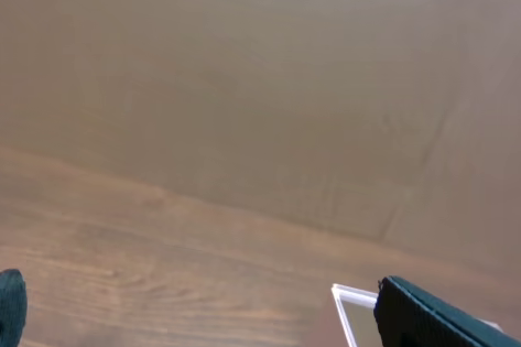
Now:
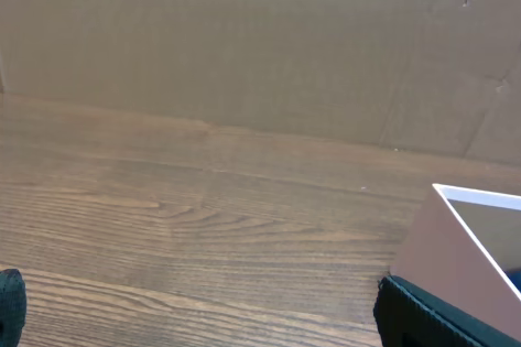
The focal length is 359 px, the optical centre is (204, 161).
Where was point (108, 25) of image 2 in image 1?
[87, 97]
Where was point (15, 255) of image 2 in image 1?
out of view
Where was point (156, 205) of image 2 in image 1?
[111, 273]
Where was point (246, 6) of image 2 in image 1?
[210, 100]
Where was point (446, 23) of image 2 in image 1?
[368, 137]
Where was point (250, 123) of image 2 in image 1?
[203, 195]
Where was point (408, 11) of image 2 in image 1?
[339, 124]
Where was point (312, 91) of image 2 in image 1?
[258, 175]
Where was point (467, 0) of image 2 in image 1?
[384, 123]
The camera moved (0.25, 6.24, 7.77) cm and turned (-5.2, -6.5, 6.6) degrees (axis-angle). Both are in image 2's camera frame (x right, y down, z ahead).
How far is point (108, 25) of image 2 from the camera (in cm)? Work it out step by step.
Match in image 1: (87, 97)
Lens distortion: small
Without the rotation = (87, 97) rotated by (5.2, 6.5, -6.6) degrees = (121, 77)
Disparity in y = 77 - 25 = 52 px
Pixels from centre = 77 - 161 = -84 px
Depth = (focal length × move down - pixels from centre × move ahead) / disparity = (359 × 6.24 - (-84) × 7.77) / 52 = (2240.16 - (-652.68)) / 52 = 2892.84 / 52 = 55.6 cm
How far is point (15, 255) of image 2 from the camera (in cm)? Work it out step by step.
Match in image 1: out of view, so can't triangulate
Estimated depth ≈ 32.1 cm
